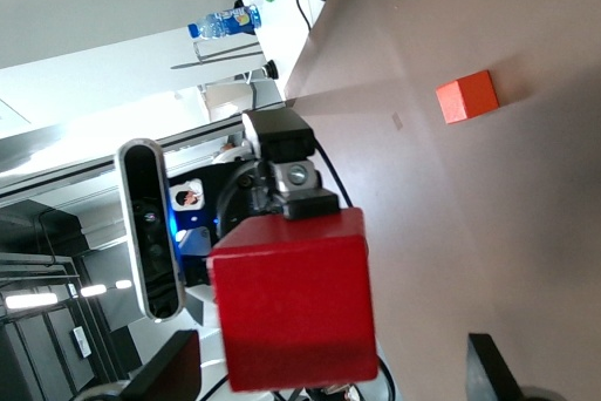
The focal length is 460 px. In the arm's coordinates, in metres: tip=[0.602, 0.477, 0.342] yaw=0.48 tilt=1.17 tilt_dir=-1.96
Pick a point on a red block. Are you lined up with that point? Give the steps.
Red block: pixel (291, 283)
Going straight down, the gripper lands at: (338, 344)
Offset right in the image ≈ -0.009 m
Offset up in the image ≈ 0.035 m
Image right, in the arm's axes = (cos(yaw), sin(yaw)) = (cos(0.48), sin(0.48)) = (0.887, 0.462)
Image up, in the arm's axes = (-sin(yaw), cos(yaw)) = (-0.462, 0.887)
Move = offset right × image right + offset up × image up = -0.009 × (0.887, 0.462) + 0.035 × (-0.462, 0.887) = (-0.024, 0.027) m
Target = tip + move = (0.602, 0.477) + (-0.024, 0.027) = (0.578, 0.504) m
Length of the move = √((-0.024)² + 0.027²) = 0.036 m
Lined up (within 0.02 m)? 0.036 ≥ 0.02, so no
